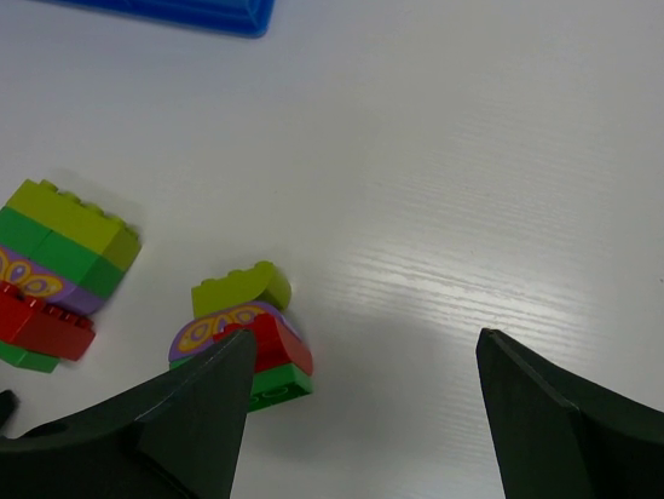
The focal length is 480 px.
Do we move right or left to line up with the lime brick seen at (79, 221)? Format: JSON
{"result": "left"}

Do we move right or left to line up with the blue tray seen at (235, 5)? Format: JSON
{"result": "left"}

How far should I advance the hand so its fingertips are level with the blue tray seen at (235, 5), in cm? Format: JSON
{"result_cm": 21.2}

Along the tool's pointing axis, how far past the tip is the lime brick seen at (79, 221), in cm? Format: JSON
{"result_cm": 11.2}

